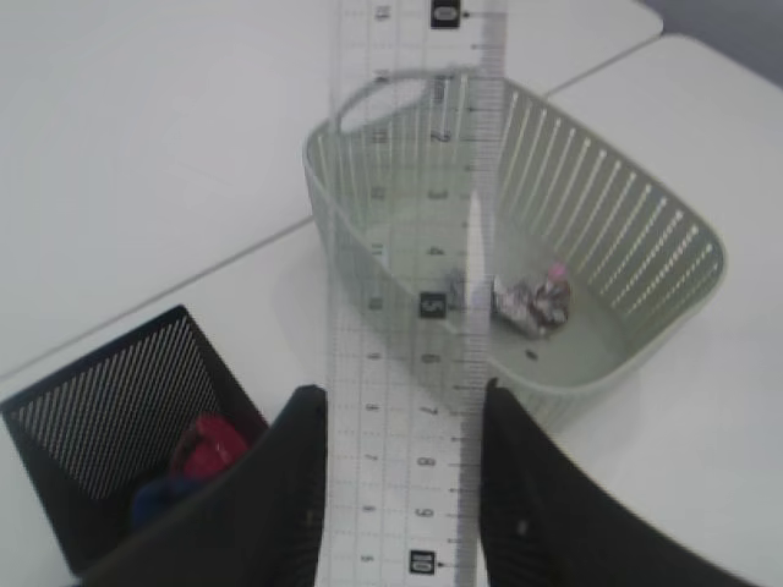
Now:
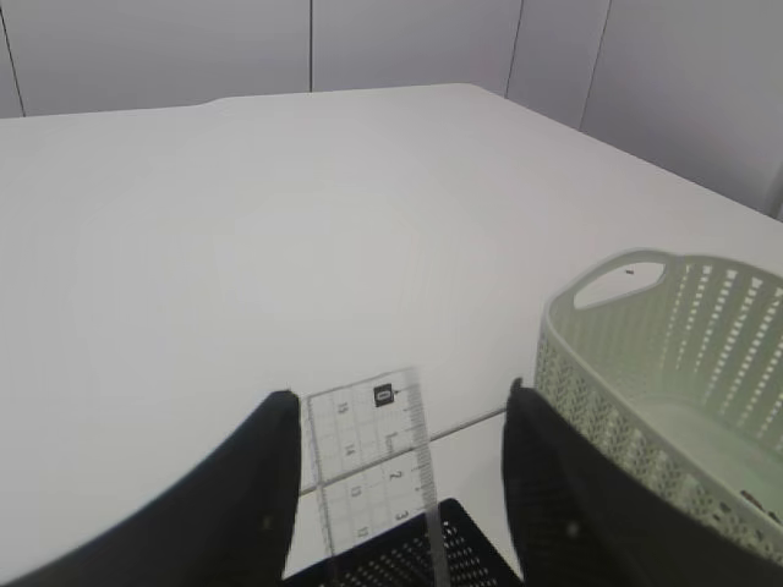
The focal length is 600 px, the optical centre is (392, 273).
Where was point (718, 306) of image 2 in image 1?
[475, 111]
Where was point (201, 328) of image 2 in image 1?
[54, 171]
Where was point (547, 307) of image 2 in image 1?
[305, 141]
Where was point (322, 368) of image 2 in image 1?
[165, 196]
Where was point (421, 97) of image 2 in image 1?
out of view
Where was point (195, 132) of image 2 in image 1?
out of view
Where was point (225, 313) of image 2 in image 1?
[75, 154]
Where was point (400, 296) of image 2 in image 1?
[237, 119]
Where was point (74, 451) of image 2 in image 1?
out of view
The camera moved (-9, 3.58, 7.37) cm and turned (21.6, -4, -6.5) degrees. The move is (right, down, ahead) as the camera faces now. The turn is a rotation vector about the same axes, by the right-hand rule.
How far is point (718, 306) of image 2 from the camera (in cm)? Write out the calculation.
Same point in image 1: (475, 111)
Lens distortion: small
Corrected for the turn = (475, 111) rotated by (-21.6, 4, 6.5) degrees = (521, 353)
Shift in x = 521 − 718 = -197 px
Pixels from centre = 521 − 392 = 129 px
Depth = (focal length × move right − pixels from centre × move ahead) ÷ shift = (600 × (-9) − 129 × 7.37) ÷ (-197) = (-5400 − 950.73) ÷ (-197) = -6350.73 ÷ (-197) = 32.2 cm
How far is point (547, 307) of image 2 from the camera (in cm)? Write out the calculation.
Same point in image 1: (305, 141)
Lens distortion: small
Corrected for the turn = (305, 141) rotated by (-21.6, 4, 6.5) degrees = (351, 363)
Shift in x = 351 − 547 = -196 px
Pixels from centre = 351 − 392 = -41 px
Depth = (focal length × move right − pixels from centre × move ahead) ÷ shift = (600 × (-9) − (-41) × 7.37) ÷ (-196) = (-5400 − (-302.17)) ÷ (-196) = -5097.83 ÷ (-196) = 26.0 cm
